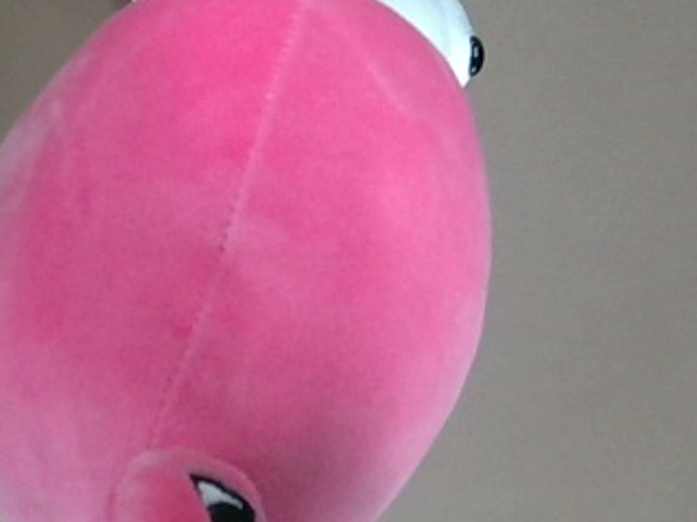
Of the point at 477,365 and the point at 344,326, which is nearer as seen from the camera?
the point at 344,326

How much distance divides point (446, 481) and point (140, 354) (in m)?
0.575

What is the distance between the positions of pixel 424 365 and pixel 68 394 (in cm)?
7.7

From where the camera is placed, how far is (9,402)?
0.154 meters

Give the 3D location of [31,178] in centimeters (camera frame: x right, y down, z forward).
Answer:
(-6.6, -1.7, 17.1)

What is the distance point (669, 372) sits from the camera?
632mm

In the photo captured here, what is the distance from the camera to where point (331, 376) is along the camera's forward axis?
0.553 feet

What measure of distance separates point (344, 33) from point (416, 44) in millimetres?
26

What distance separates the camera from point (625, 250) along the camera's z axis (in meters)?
0.574

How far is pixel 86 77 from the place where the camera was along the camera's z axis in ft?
0.611

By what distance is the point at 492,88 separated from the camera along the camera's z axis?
0.503 meters

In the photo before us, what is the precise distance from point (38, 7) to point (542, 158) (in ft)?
1.001

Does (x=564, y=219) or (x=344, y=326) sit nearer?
(x=344, y=326)

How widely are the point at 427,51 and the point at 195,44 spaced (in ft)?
0.210

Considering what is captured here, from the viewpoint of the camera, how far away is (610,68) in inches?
19.81

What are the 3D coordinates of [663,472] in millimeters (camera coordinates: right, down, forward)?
(244, 167, 688)

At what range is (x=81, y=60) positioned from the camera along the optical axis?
0.194 meters

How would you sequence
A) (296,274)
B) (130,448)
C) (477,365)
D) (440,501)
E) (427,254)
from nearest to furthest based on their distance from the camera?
(130,448), (296,274), (427,254), (477,365), (440,501)

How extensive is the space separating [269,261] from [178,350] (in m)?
0.026

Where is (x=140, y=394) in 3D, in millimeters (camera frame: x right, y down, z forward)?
(-37, 24, 147)

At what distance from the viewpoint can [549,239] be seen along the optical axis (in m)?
0.567

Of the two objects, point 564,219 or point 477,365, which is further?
point 477,365

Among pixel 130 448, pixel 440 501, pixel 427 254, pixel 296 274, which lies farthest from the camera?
pixel 440 501
